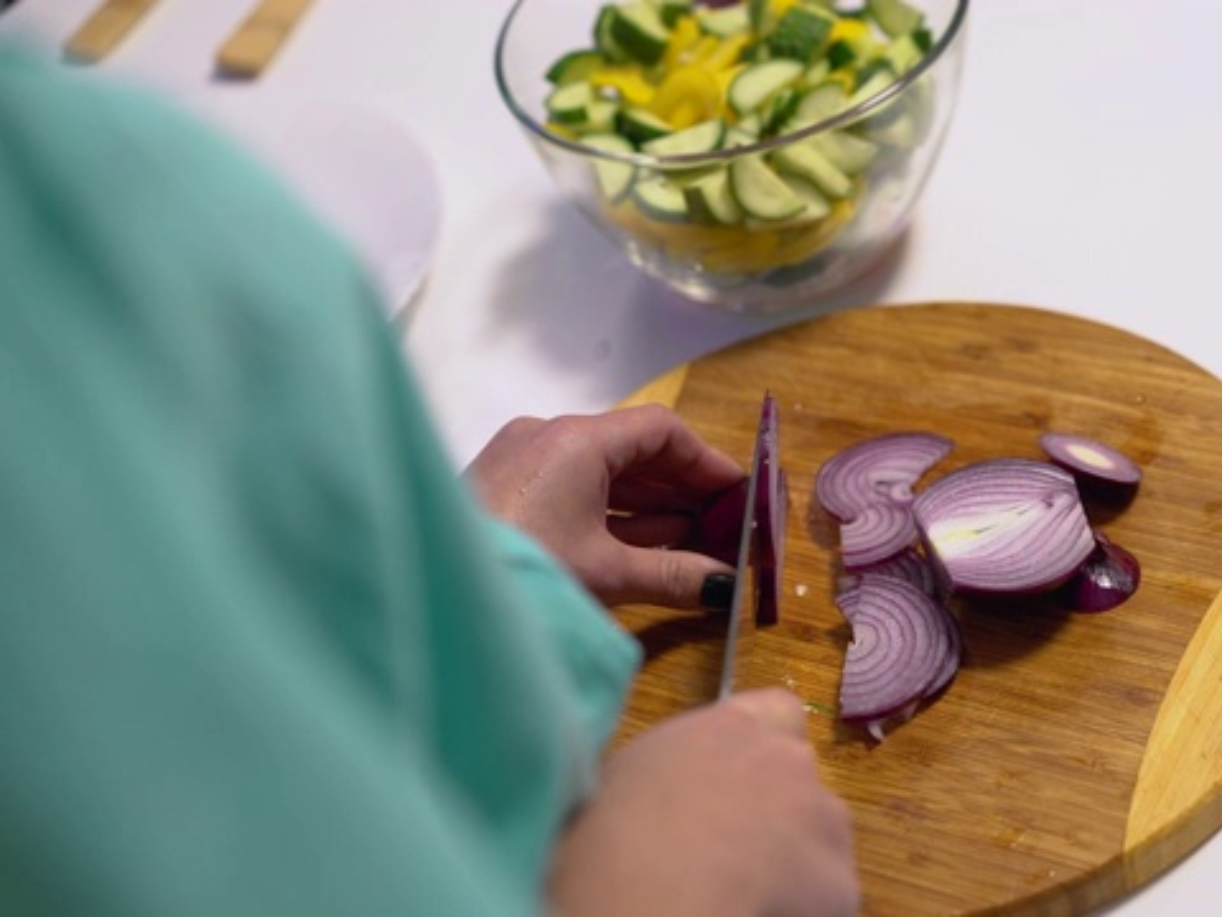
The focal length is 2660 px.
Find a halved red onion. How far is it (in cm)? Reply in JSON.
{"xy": [1004, 526], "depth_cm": 114.1}
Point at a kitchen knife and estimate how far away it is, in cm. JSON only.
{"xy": [742, 579], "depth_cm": 109.4}
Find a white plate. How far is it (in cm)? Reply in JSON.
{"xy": [350, 179], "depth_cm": 143.8}
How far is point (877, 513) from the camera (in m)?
1.18
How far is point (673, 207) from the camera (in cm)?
126.8
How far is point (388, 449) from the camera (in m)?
0.73
